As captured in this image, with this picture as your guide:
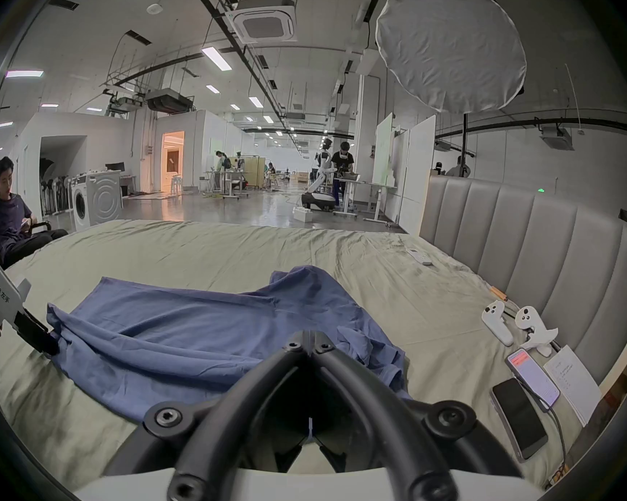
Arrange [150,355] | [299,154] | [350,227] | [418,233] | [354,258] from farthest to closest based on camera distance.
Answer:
[299,154], [350,227], [418,233], [354,258], [150,355]

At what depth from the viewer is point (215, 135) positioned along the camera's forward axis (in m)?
6.261

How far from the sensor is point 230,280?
48.6 cm

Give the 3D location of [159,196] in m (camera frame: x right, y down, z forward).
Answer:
(-4.722, -1.621, 5.004)

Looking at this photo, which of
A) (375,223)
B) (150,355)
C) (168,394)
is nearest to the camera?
(168,394)

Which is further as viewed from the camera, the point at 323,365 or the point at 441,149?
the point at 441,149

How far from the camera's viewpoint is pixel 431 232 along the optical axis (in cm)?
92.3

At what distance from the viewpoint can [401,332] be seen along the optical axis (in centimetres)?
36.3

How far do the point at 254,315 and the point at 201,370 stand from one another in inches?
6.08

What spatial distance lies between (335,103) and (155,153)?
7.022 metres

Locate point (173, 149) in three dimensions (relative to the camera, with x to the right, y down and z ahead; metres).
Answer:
(-5.075, -3.655, 5.715)

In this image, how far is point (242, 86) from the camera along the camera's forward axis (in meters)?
5.463

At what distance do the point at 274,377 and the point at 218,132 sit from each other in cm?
850.6

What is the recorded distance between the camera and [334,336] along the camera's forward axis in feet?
1.127

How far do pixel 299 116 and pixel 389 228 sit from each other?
20.048 feet

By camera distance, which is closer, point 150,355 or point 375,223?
point 150,355

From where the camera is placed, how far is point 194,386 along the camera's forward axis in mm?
209

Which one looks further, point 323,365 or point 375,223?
point 375,223

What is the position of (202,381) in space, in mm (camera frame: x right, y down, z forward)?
(-152, 182, 219)

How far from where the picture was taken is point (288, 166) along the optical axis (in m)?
7.132

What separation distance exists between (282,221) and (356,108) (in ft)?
18.014

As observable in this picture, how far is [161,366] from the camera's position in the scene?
217 millimetres

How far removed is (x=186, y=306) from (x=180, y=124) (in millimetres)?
8088
